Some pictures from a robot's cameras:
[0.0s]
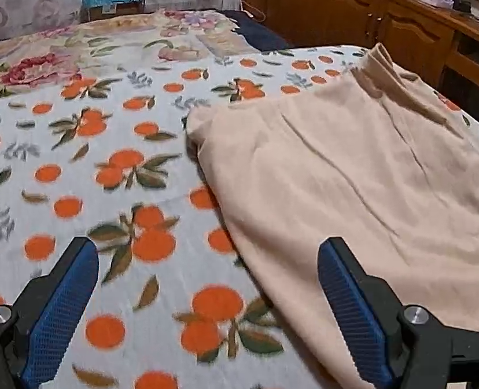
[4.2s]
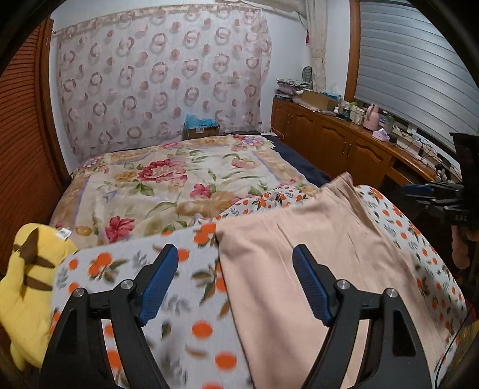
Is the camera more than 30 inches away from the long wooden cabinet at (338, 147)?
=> Yes
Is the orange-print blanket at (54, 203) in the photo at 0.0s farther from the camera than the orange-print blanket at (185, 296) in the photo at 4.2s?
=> Yes
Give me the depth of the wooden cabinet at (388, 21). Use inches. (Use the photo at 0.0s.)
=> About 49.4 inches
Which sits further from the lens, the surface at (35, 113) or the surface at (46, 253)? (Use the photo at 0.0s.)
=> The surface at (35, 113)
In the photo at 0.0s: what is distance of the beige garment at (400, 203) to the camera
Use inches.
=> About 9.7 inches
